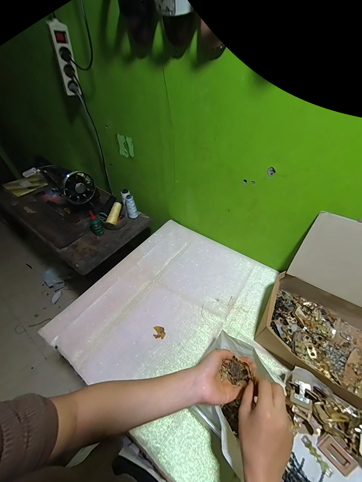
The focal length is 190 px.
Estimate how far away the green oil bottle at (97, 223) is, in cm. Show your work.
Opposite edges: (89, 210), (99, 236)
Physical span ~ 11.6 cm
Span in the image = sqrt((99 - 89)**2 + (236 - 210)**2) = 28 px
Distance = focal length * physical span / span in the image = 190 * 11.6 / 28 = 78.7 cm
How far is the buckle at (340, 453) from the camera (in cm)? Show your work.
Opposite edges: (319, 437), (352, 471)
Physical span ~ 9.3 cm
Span in the image = sqrt((352 - 319)**2 + (471 - 437)**2) = 47 px
Distance = focal length * physical span / span in the image = 190 * 9.3 / 47 = 37.6 cm
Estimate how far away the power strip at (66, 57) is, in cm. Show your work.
Opposite edges: (55, 18), (75, 95)
Physical span ~ 26.7 cm
Span in the image = sqrt((75 - 55)**2 + (95 - 18)**2) = 80 px
Distance = focal length * physical span / span in the image = 190 * 26.7 / 80 = 63.4 cm
